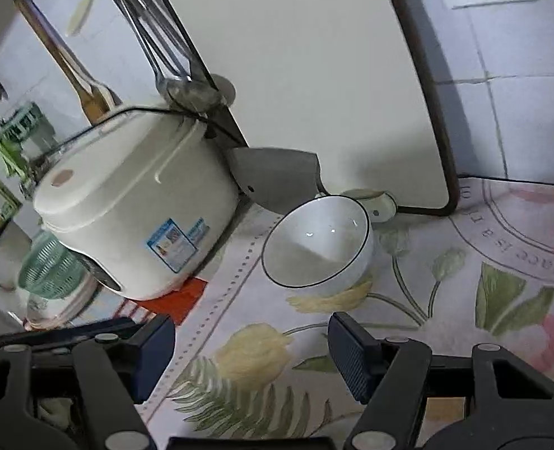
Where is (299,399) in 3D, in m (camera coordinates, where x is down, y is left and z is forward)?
(0.163, -0.022, 0.365)

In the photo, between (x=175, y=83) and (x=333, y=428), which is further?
(x=175, y=83)

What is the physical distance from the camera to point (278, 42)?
41.6 centimetres

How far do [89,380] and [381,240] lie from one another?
0.409 meters

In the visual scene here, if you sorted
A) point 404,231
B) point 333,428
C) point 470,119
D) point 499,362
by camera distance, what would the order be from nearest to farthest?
point 499,362 → point 333,428 → point 470,119 → point 404,231

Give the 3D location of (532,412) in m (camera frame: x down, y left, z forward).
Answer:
(0.033, -0.047, 0.060)

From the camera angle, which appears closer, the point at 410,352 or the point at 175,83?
the point at 410,352

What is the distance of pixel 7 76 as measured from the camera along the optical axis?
0.948 metres

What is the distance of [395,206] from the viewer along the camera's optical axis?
46.4cm

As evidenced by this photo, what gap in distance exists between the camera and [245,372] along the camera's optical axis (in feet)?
1.375

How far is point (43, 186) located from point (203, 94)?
266 mm

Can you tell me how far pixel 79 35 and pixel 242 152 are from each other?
1.264 feet

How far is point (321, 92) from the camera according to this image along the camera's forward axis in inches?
17.06

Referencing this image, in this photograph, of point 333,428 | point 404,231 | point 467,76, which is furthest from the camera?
point 404,231

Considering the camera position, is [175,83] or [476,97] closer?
[476,97]

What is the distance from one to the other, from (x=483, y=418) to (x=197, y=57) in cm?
52.1

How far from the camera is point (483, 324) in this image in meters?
0.326

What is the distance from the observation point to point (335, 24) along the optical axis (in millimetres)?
365

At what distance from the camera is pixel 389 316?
0.381 meters

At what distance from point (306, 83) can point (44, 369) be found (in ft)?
1.348

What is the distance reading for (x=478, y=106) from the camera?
38.7cm

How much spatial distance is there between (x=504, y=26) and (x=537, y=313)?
253 millimetres

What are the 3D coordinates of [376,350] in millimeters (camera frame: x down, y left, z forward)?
(31, -25, 98)
